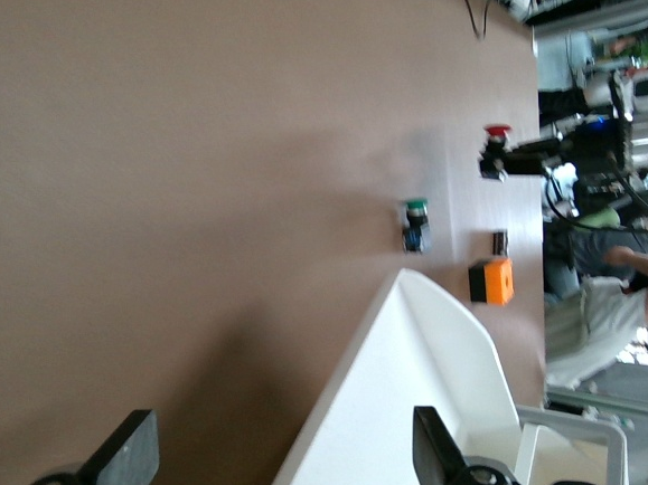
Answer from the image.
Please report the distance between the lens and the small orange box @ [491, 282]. 34.9 inches
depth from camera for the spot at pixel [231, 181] 15.6 inches
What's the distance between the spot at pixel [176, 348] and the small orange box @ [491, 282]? 27.9 inches
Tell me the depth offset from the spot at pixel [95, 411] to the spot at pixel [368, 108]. 11.5 inches
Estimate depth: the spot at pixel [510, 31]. 46.2 inches
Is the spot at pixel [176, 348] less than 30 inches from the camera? Yes
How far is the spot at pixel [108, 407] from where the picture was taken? 12.0 inches
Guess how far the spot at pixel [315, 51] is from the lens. 19.6 inches
